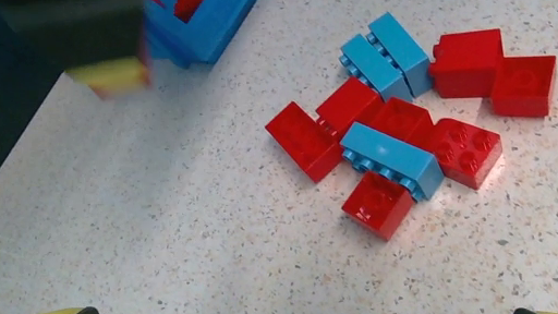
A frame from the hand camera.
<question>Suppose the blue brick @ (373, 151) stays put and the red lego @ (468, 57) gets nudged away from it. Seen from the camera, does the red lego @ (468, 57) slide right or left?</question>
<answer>right</answer>
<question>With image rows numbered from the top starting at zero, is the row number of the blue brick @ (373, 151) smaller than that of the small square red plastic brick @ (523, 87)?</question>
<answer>no</answer>
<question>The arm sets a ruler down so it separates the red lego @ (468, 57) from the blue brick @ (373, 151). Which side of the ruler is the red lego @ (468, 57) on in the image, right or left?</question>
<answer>right</answer>
